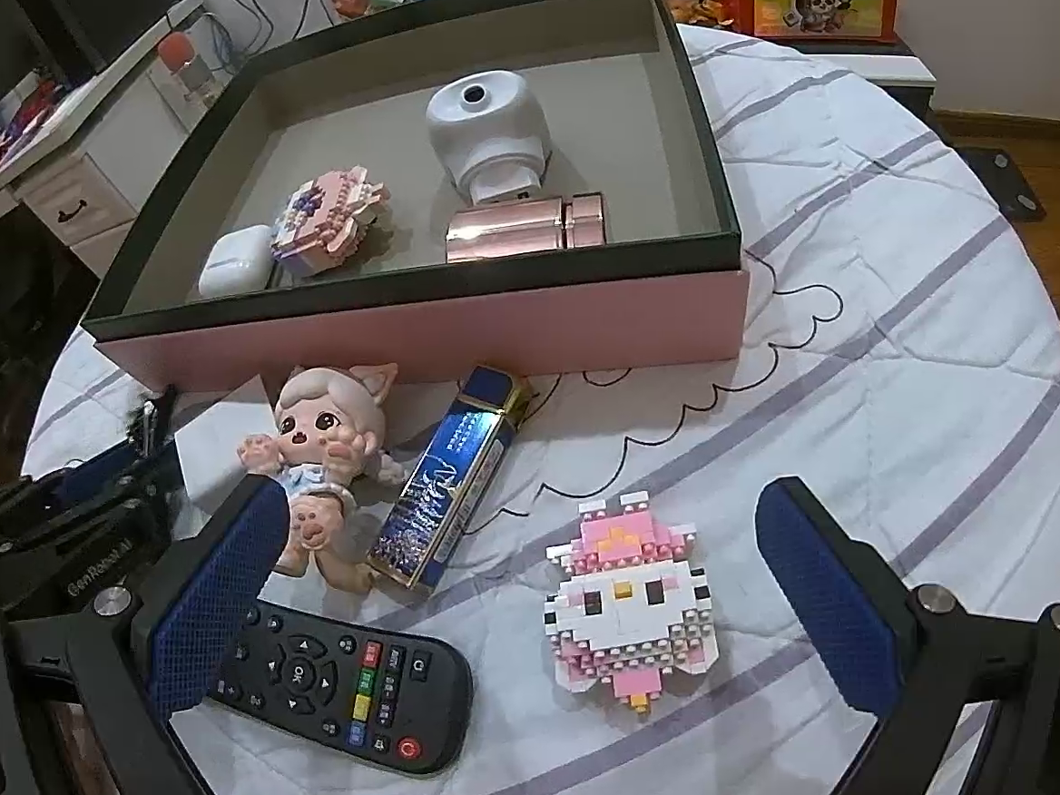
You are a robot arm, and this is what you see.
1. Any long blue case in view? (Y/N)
Y
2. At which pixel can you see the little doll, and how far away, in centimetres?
(319,456), 16.4 centimetres
